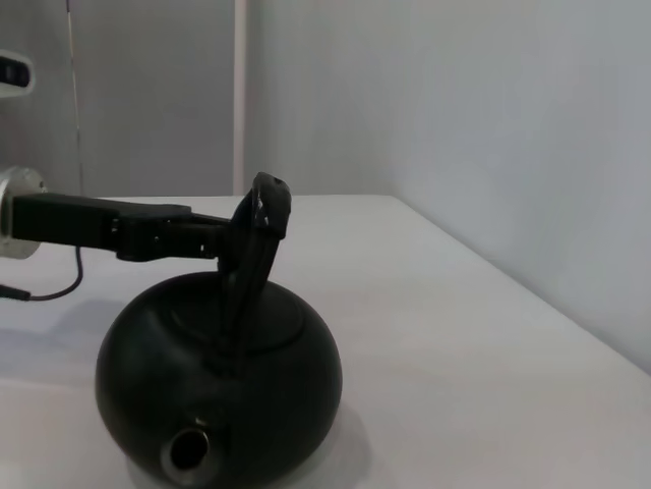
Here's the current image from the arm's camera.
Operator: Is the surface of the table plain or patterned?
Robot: Plain, with no pattern
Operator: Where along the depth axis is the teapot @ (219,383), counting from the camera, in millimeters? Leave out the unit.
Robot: 286
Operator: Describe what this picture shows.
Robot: A black robot gripper reaches in from the left to a round, dark teapot with a spout, which stands on a white surface beside pale walls.
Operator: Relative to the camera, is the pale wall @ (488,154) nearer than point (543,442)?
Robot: no
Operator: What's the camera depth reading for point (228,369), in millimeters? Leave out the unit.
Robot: 290
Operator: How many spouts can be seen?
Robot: One
